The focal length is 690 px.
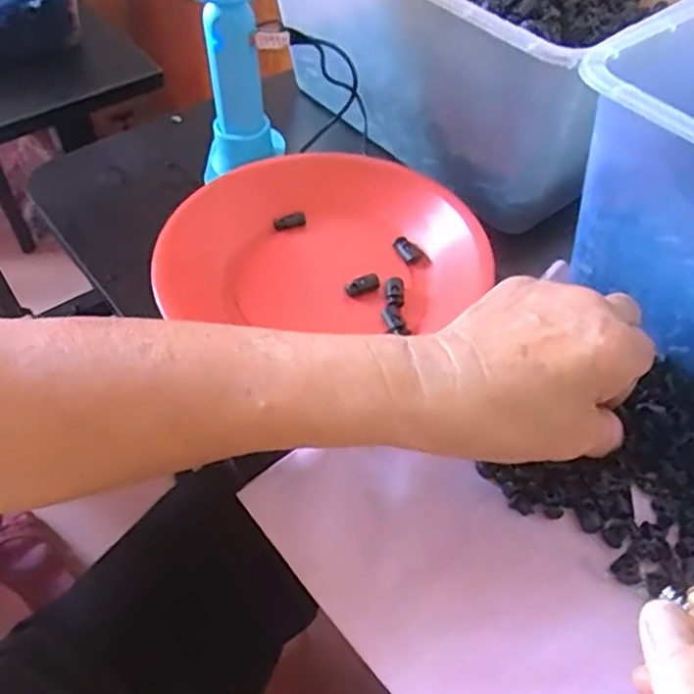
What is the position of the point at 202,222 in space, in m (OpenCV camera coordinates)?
(-0.092, -0.079, 0.436)

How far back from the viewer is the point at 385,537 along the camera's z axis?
321mm

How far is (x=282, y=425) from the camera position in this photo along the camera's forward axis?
277 mm

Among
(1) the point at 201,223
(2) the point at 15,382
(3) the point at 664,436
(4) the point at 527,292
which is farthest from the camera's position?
(1) the point at 201,223

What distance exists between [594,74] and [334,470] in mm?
220

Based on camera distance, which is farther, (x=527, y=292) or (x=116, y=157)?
(x=116, y=157)

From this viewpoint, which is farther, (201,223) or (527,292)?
(201,223)

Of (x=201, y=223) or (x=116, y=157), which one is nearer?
(x=201, y=223)

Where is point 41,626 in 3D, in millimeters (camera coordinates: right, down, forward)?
(-225, 206, 507)

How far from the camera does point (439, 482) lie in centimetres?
34.0

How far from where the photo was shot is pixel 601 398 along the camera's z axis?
0.29 metres

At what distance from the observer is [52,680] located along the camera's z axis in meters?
0.50

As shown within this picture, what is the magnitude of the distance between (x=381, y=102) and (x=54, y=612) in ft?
1.47

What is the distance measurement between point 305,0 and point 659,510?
0.41 metres

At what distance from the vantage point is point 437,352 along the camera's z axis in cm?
28.6

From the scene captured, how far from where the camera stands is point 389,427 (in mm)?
276

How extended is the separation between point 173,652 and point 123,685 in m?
0.04

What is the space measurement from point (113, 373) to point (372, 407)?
0.341 ft

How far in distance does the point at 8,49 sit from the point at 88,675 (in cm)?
50.4

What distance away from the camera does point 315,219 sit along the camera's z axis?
0.46 m

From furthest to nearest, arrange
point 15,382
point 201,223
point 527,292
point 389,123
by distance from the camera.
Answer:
point 389,123
point 201,223
point 527,292
point 15,382

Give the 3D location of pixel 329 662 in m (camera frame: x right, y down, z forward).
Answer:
(-0.018, 0.337, 0.735)

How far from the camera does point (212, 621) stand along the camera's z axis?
56.4cm
